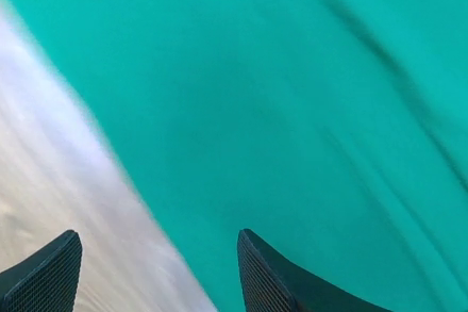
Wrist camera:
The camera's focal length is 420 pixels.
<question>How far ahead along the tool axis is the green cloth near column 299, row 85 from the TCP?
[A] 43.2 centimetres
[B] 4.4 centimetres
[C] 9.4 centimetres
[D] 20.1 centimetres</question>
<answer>C</answer>
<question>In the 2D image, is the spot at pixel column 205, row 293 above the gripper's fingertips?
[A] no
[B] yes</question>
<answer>A</answer>
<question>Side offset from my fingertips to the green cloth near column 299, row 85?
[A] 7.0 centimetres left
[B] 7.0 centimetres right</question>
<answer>B</answer>
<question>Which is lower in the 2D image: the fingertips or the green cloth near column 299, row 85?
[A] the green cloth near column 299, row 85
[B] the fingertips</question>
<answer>B</answer>
